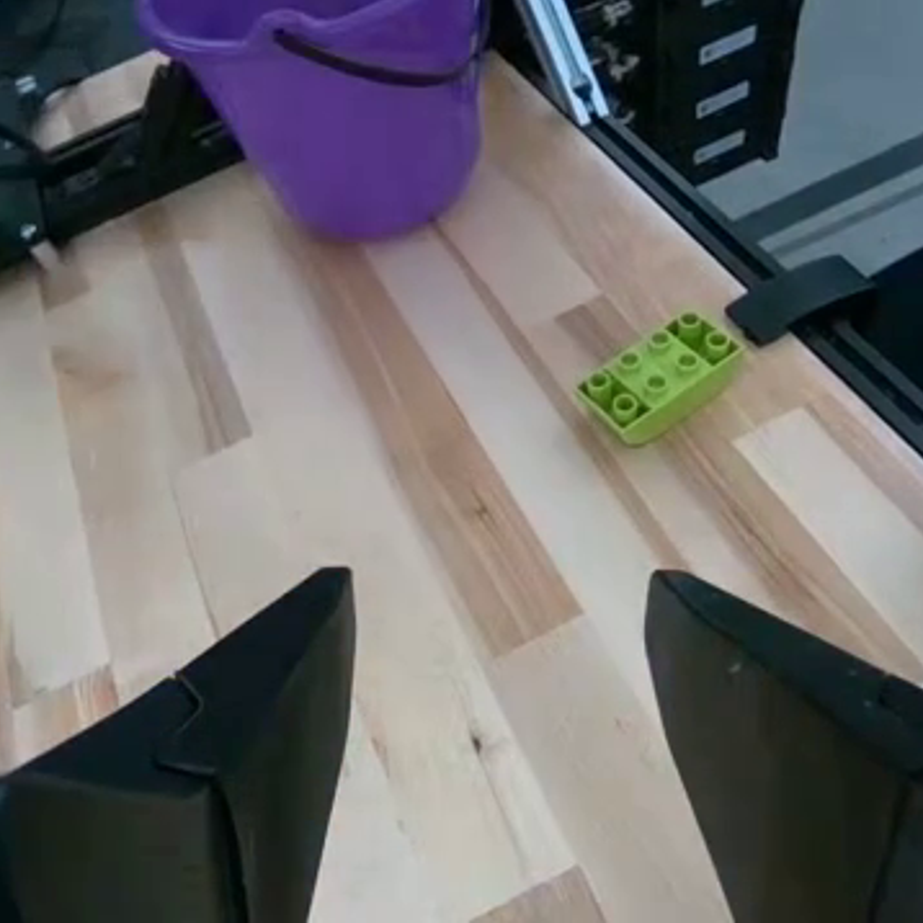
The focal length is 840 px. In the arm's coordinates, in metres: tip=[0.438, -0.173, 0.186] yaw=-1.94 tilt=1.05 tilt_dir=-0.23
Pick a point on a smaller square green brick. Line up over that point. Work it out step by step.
Smaller square green brick: at (666, 377)
Where the gripper would land: (619, 910)
Error right in the picture ≈ 0.047 m
Error up in the picture ≈ 0.184 m
Picture right, in the arm's axes = (cos(yaw), sin(yaw)) = (cos(-1.94), sin(-1.94)) = (-0.361, -0.933)
Picture up, in the arm's axes = (-sin(yaw), cos(yaw)) = (0.933, -0.361)
Move = error right * picture right + error up * picture up = 0.047 * (-0.361, -0.933) + 0.184 * (0.933, -0.361) = (0.155, -0.110) m
Target = tip + move = (0.438, -0.173) + (0.155, -0.110) = (0.593, -0.283) m
Length of the move = sqrt(0.155^2 + (-0.110)^2) = 0.190 m
Lined up already (within 0.02 m)? 0.190 >= 0.02, so no
